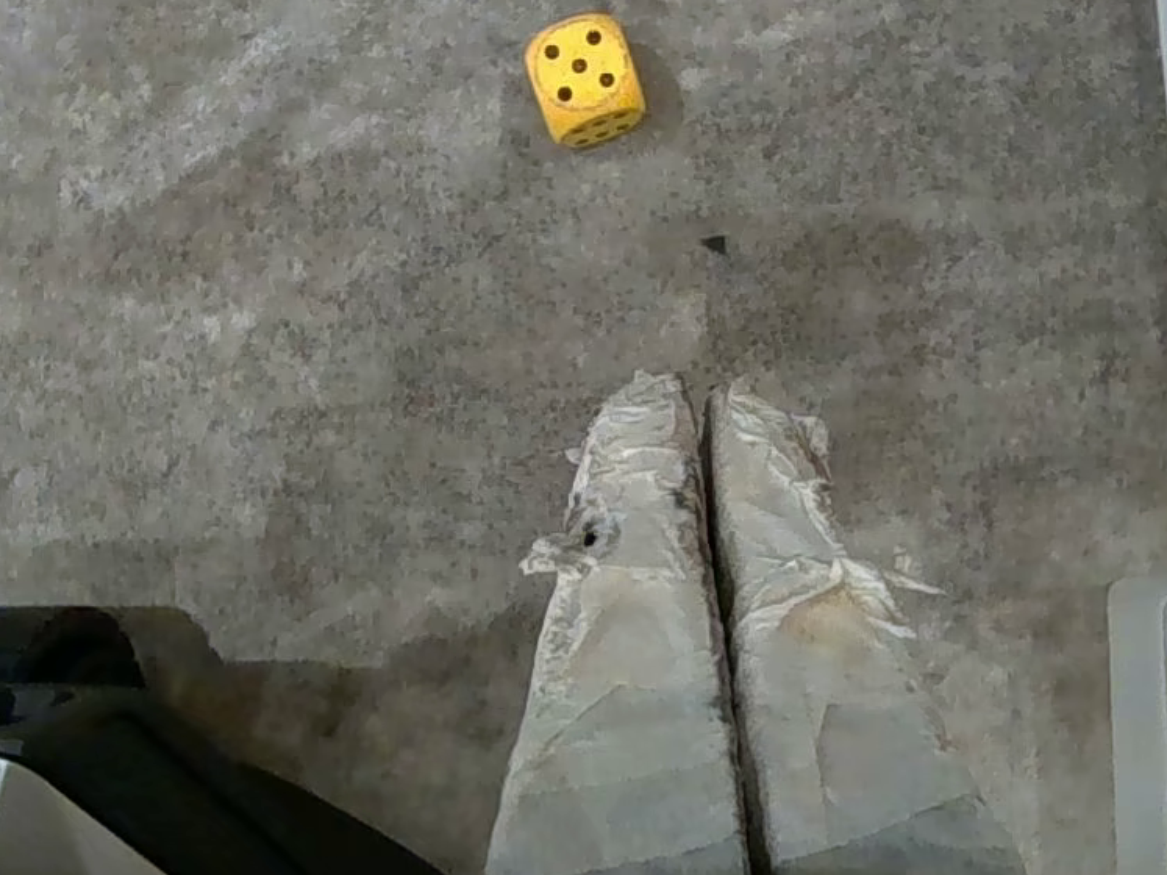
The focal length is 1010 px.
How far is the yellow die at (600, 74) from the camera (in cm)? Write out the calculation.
Actual size ≈ 5.2 cm
Opposite edges: (536, 97), (635, 63)
Size in pixels = √((635 - 536)² + (97 - 63)²) = 105 px
Distance from the camera = focal length · actual size / size in pixels = 1010 · 5.2 / 105 = 50.0 cm
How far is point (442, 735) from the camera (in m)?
0.578
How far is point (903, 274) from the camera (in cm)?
54.2
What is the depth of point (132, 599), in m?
0.583
